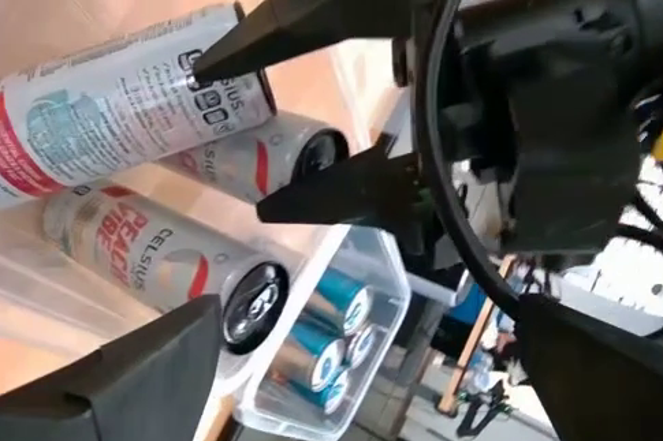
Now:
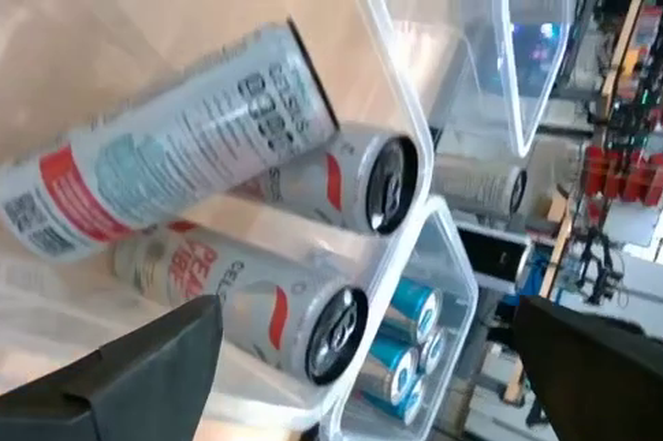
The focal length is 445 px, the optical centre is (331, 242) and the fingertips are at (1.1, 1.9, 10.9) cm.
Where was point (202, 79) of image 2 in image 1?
[145, 47]
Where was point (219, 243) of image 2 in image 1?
[150, 210]
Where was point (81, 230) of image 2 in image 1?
[6, 178]
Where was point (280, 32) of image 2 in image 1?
[226, 12]
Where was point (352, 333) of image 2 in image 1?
[271, 308]
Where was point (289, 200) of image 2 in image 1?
[222, 178]
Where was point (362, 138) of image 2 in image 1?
[295, 127]
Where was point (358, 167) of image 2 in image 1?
[288, 153]
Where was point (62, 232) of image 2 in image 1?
out of view
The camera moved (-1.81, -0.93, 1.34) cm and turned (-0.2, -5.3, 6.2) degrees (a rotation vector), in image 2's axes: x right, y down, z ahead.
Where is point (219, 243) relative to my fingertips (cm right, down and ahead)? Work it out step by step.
Same point in image 1: (150, 210)
Lens distortion: small
Corrected for the turn = (150, 210) rotated by (0.2, 5.3, -6.2) degrees = (194, 226)
Parallax in x = 194 - 219 = -25 px
Pixels from centre = 194 - 331 = -137 px
Depth = (focal length * move right - pixels from centre * move ahead) / parallax = (445 * (-1.81) - (-137) * 1.34) / (-25) = (-805.45 - (-183.58)) / (-25) = -621.87 / (-25) = 24.9 cm
Right of the camera = (x - centre x) * depth / focal length = (219 - 331) * 24.9 / 445 = -6.3 cm
Down from the camera = (y - centre y) * depth / focal length = (243 - 242) * 24.9 / 445 = 0.1 cm
From the fingertips = (right, down, depth) - fingertips = (-6.3, 0.1, 24.9) - (1.1, 1.9, 10.9) = (-7.4, -1.8, 14.0) cm
Between the fingers? no
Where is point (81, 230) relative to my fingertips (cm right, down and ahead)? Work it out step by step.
Same point in image 1: (6, 178)
Lens distortion: small
Corrected for the turn = (6, 178) rotated by (0.2, 5.3, -6.2) degrees = (60, 212)
Parallax in x = 60 - 81 = -21 px
Pixels from centre = 60 - 331 = -271 px
Depth = (focal length * move right - pixels from centre * move ahead) / parallax = (445 * (-1.81) - (-271) * 1.34) / (-21) = (-805.45 - (-363.14)) / (-21) = -442.31 / (-21) = 21.1 cm
Right of the camera = (x - centre x) * depth / focal length = (81 - 331) * 21.1 / 445 = -11.9 cm
Down from the camera = (y - centre y) * depth / focal length = (230 - 242) * 21.1 / 445 = -0.6 cm
From the fingertips = (right, down, depth) - fingertips = (-11.9, -0.6, 21.1) - (1.1, 1.9, 10.9) = (-13.0, -2.5, 10.2) cm
Between the fingers? no
